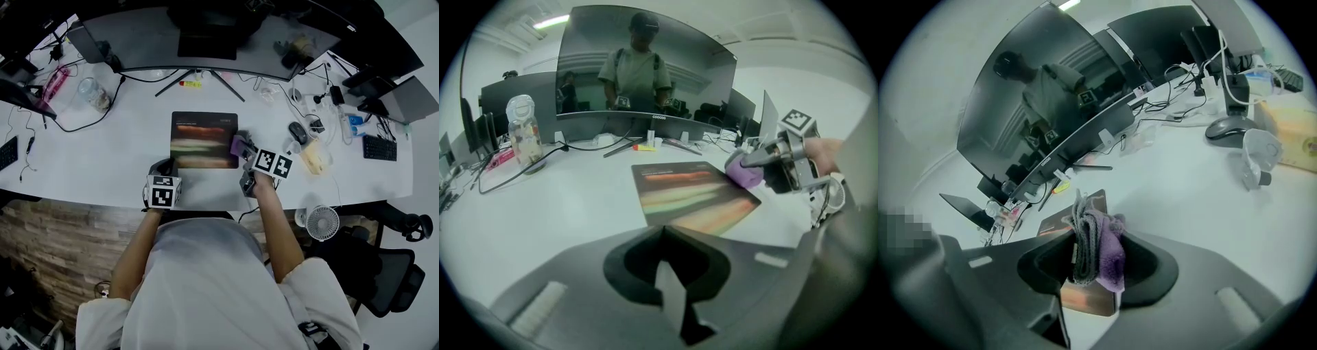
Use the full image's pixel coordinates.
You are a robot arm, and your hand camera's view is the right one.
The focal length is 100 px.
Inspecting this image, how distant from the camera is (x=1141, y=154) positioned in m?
0.208

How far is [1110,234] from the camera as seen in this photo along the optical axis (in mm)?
92

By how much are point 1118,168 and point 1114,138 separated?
0.178 meters

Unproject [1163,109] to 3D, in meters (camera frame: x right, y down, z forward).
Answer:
(0.227, -0.233, 0.282)

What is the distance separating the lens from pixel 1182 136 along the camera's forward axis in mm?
162

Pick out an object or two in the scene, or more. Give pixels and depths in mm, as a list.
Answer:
- cloth (1096, 250): 82 mm

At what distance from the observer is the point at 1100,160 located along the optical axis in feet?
1.022

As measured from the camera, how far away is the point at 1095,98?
0.687 ft

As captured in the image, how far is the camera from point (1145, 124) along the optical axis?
27.3 cm

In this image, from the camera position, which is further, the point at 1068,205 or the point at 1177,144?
the point at 1068,205

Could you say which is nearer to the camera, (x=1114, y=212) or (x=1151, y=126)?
(x=1114, y=212)

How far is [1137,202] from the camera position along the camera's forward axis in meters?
0.144

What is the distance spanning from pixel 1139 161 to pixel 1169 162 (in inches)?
2.33

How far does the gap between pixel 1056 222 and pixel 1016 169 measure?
252mm

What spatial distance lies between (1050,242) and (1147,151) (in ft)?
0.725

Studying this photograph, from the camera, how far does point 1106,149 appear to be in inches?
13.28

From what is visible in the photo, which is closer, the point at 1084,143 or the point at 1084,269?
the point at 1084,269

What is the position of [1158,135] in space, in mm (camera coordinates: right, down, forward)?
(143, -99, 214)
